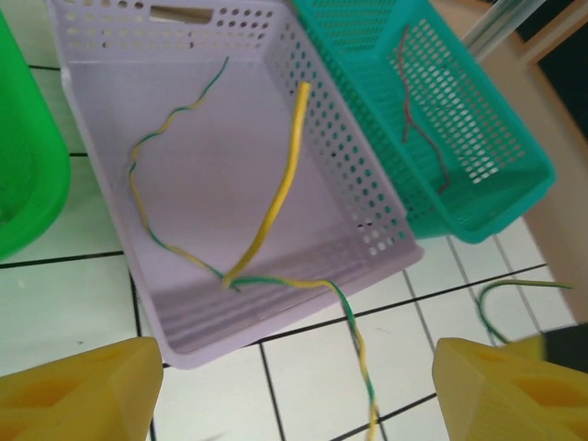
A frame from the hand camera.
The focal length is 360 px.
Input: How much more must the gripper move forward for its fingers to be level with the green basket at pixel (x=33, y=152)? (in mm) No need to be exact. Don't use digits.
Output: One hundred fifty-nine millimetres.
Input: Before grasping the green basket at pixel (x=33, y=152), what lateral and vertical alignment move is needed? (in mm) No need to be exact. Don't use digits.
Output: Left one hundred seventy millimetres; up ten millimetres.
